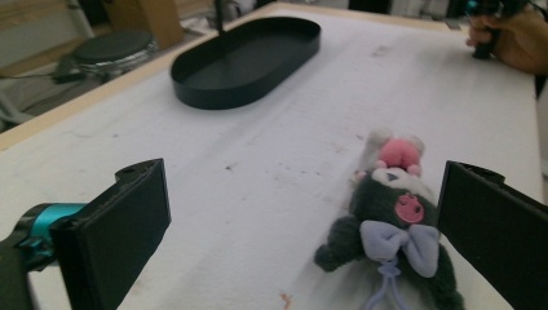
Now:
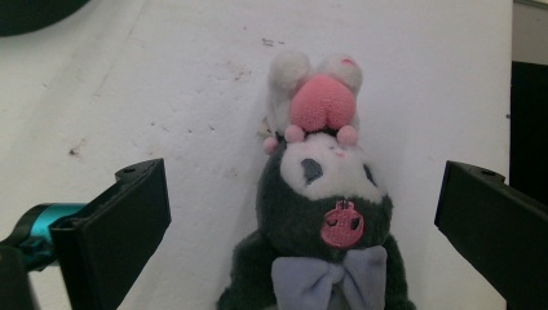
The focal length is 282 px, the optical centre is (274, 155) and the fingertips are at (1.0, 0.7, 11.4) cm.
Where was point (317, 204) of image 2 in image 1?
[394, 190]
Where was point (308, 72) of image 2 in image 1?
[392, 136]
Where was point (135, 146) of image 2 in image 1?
[266, 172]
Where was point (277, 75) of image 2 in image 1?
[373, 135]
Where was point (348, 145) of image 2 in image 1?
[414, 174]
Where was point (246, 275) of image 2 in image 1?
[341, 233]
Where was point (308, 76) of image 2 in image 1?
[392, 138]
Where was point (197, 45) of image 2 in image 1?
[315, 131]
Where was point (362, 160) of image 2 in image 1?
[423, 183]
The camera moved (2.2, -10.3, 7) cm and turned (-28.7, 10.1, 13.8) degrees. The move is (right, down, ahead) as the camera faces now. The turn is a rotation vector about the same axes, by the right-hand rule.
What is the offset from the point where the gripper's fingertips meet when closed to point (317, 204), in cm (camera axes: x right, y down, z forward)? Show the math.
Match in image 1: (394, 190)
Lens distortion: small
Without the rotation = (394, 190) rotated by (28.7, -10.1, -13.8) degrees = (334, 21)
Shift in y = 21 − 204 = -183 px
Pixels from centre = 21 − 155 = -134 px
Depth = (focal length × move down − pixels from centre × move ahead) / shift = (282 × (-10.3) − (-134) × 7) / (-183) = (-2904.6 − (-938)) / (-183) = -1966.6 / (-183) = 10.7 cm
Right of the camera = (x − centre x) × depth / focal length = (317 − 274) × 10.7 / 282 = 1.6 cm
Down from the camera = (y − centre y) × depth / focal length = (204 − 155) × 10.7 / 282 = 1.9 cm
From the fingertips = (right, down, depth) − fingertips = (1.6, 1.9, 10.7) − (1.0, 0.7, 11.4) = (0.6, 1.2, -0.7) cm
Is that point where the fingertips would close? yes
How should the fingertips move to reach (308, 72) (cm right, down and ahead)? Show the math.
Match in image 1: (392, 136)
Lens distortion: small
Without the rotation = (392, 136) rotated by (28.7, -10.1, -13.8) degrees = (326, -46)
Shift in y = -46 − 72 = -118 px
Pixels from centre = -46 − 155 = -201 px
Depth = (focal length × move down − pixels from centre × move ahead) / shift = (282 × (-10.3) − (-201) × 7) / (-118) = (-2904.6 − (-1407)) / (-118) = -1497.6 / (-118) = 12.7 cm
Right of the camera = (x − centre x) × depth / focal length = (308 − 274) × 12.7 / 282 = 1.5 cm
Down from the camera = (y − centre y) × depth / focal length = (72 − 155) × 12.7 / 282 = -3.7 cm
From the fingertips = (right, down, depth) − fingertips = (1.5, -3.7, 12.7) − (1.0, 0.7, 11.4) = (0.5, -4.4, 1.3) cm
Is that point where the fingertips would close? no
